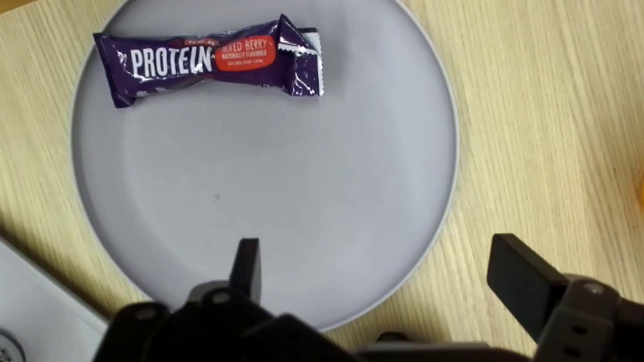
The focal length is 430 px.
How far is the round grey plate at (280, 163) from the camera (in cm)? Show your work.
True size ≈ 26.8 cm
Opposite edges: (73, 165), (458, 165)
Size in the image = 458 - 73 = 385 px
Depth = focal length · true size / size in the image = 430 · 26.8 / 385 = 29.9 cm
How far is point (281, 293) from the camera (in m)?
0.315
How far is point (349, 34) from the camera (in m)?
0.281
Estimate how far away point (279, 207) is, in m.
0.305
